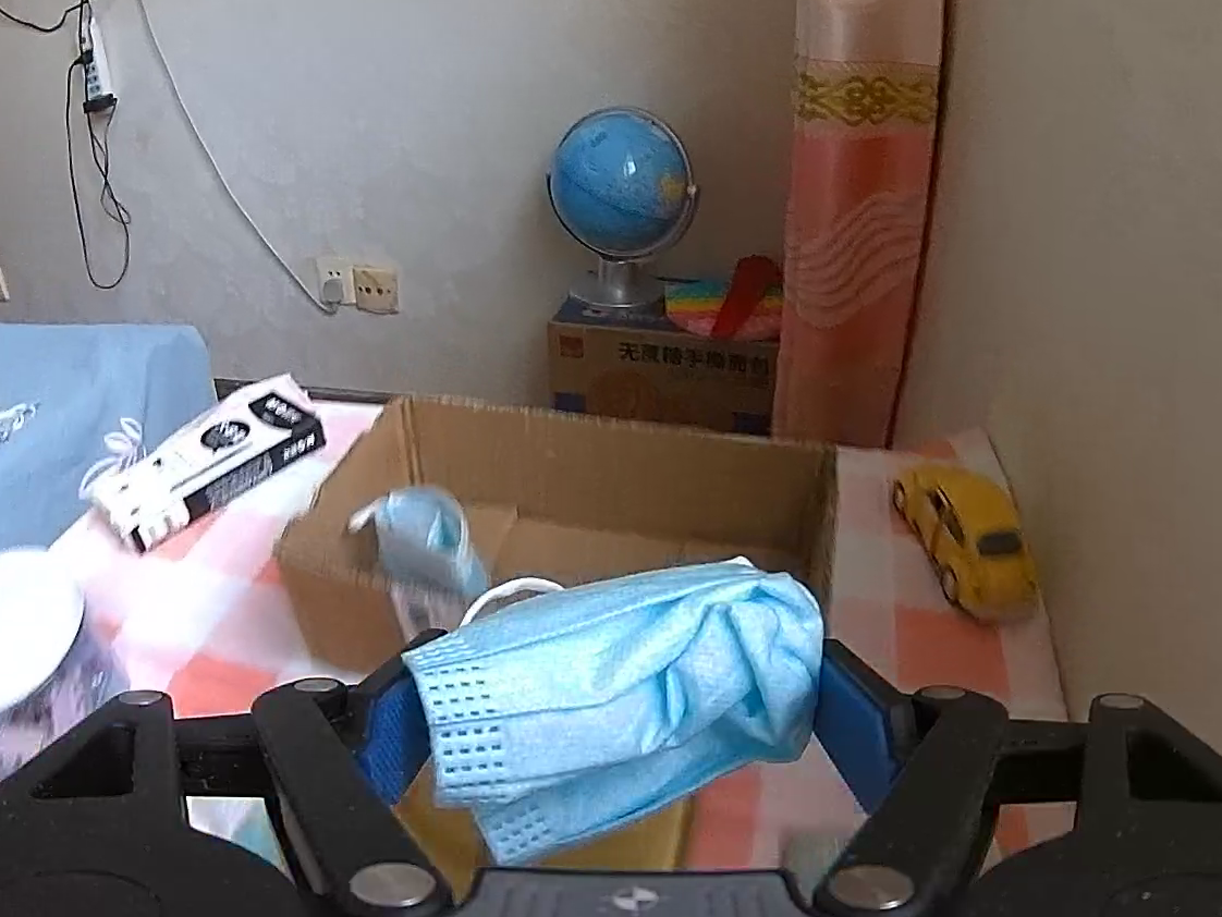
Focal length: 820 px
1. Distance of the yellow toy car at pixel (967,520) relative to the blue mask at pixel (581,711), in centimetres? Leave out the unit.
32.9
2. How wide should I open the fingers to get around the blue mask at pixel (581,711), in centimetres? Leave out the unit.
3.7
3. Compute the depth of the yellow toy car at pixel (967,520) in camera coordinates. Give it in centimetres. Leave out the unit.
38.9
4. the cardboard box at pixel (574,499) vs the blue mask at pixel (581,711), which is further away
cardboard box
